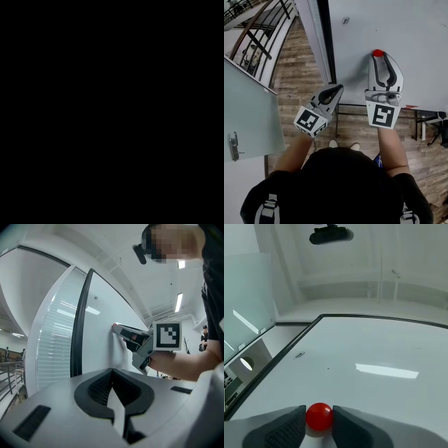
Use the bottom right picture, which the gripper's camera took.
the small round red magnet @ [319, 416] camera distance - 89 mm
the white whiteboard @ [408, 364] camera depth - 155 mm
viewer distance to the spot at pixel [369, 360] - 171 mm
